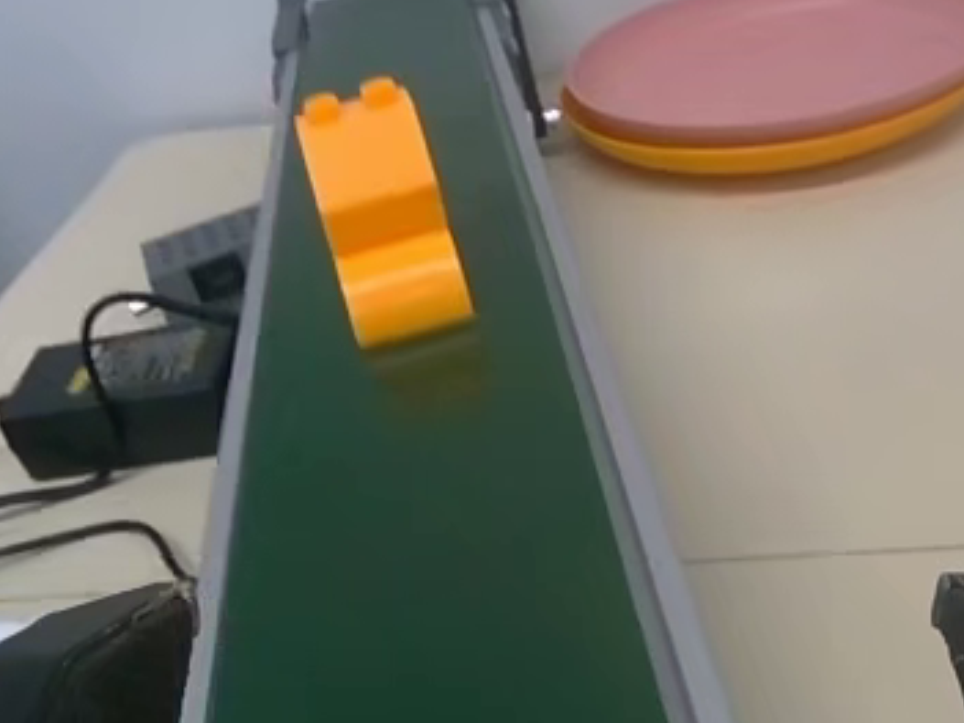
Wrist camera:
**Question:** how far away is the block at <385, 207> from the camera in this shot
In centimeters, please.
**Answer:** Around 28.8 cm.

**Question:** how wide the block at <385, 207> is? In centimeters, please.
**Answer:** Around 3.2 cm.

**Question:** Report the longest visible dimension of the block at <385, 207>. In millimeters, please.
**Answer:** Around 69 mm.

